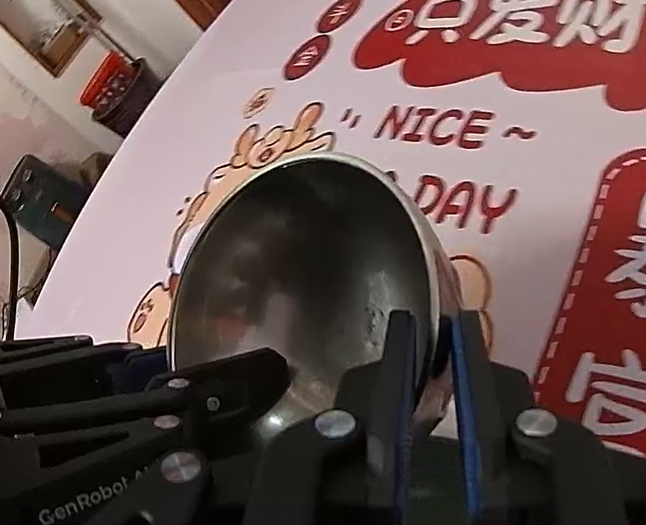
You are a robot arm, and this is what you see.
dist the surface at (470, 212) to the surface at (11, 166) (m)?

1.788 meters.

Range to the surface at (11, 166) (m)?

1.545 meters.

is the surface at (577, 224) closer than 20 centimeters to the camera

No.

